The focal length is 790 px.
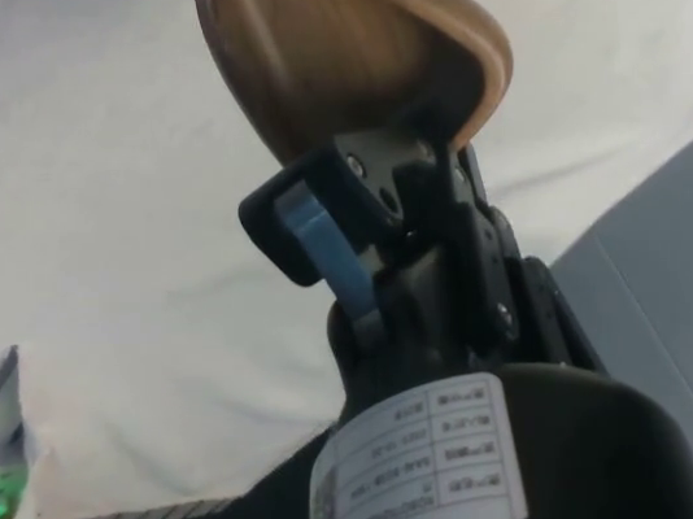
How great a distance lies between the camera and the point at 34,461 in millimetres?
599

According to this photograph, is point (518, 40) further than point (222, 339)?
No

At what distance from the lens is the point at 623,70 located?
497 mm

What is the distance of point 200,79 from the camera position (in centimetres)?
36.8

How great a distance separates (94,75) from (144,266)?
16.5 centimetres

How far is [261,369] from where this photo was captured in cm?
69.1

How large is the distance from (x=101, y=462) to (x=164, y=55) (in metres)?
0.502

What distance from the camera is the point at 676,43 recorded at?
492 millimetres

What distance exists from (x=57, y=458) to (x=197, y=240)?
1.054 feet

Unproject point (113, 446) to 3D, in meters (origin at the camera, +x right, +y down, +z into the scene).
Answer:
(-0.211, 0.170, 0.713)

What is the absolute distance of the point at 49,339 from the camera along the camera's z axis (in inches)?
20.29

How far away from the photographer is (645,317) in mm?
1253

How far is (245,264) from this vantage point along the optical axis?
52.7 centimetres

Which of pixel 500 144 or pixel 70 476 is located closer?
pixel 500 144

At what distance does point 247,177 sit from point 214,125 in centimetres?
5.2

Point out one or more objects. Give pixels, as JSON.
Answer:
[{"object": "cup", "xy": [340, 48]}]

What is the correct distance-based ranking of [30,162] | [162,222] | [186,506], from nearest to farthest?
1. [30,162]
2. [162,222]
3. [186,506]

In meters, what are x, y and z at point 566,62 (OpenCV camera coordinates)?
(0.128, -0.114, 0.466)
